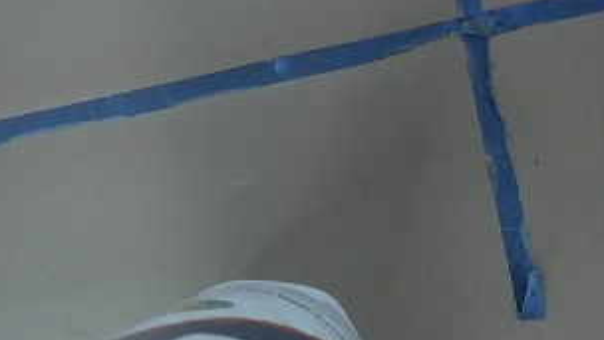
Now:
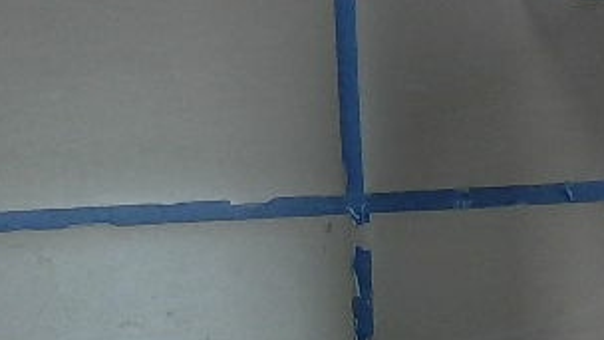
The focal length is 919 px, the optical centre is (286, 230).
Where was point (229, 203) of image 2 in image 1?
out of view
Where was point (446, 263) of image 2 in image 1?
out of view
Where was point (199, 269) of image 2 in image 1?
out of view
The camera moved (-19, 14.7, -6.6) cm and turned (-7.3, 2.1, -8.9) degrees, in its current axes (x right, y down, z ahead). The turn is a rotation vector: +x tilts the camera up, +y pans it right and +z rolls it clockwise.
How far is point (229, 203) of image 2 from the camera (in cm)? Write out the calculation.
Same point in image 1: out of view, so can't triangulate
Depth by eye: about 45.7 cm
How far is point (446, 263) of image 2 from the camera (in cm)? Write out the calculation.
Same point in image 1: out of view, so can't triangulate
Depth by eye: about 45.9 cm
